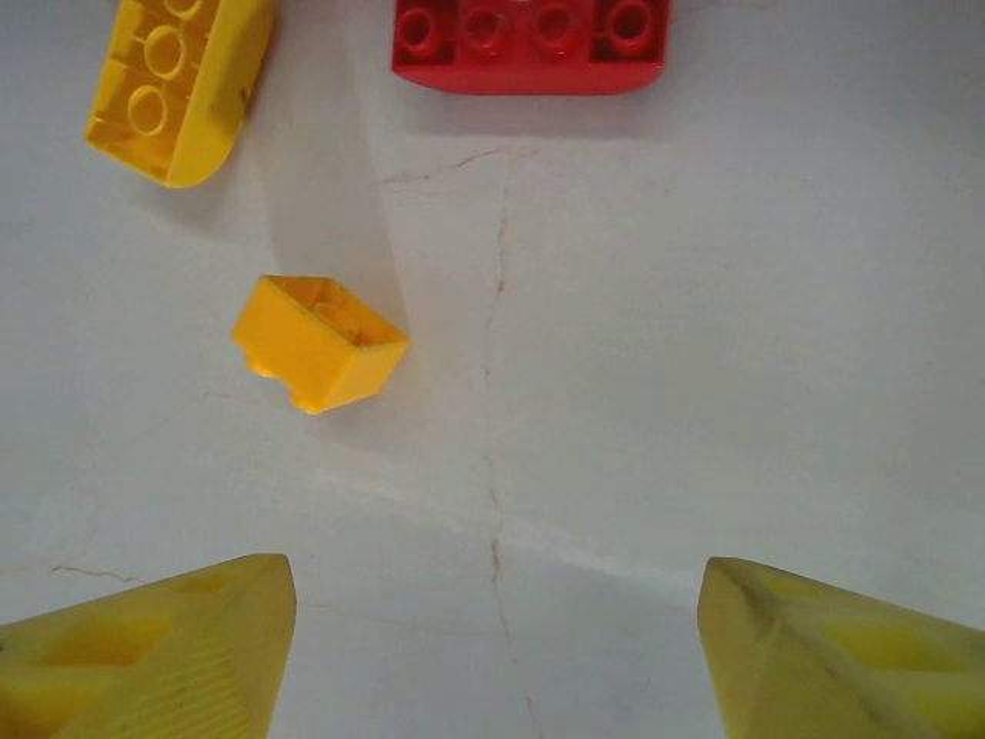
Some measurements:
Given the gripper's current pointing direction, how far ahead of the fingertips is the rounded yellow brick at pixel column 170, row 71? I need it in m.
0.108 m
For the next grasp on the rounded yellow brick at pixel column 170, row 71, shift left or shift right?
Left
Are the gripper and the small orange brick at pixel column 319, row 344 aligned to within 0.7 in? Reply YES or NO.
NO
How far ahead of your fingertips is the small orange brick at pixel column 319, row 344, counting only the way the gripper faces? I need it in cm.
6.2 cm
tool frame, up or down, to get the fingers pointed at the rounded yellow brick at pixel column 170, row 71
Up
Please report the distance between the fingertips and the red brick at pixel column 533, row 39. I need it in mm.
113 mm
